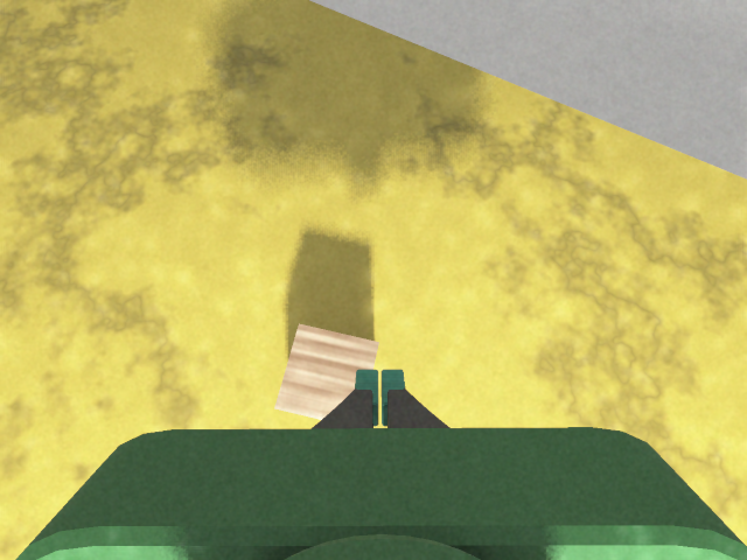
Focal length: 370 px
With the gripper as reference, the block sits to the left.
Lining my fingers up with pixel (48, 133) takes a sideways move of 21.9 centimetres to the left.
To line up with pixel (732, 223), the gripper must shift right.
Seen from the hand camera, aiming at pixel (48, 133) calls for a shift up.
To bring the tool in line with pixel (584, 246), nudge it right.
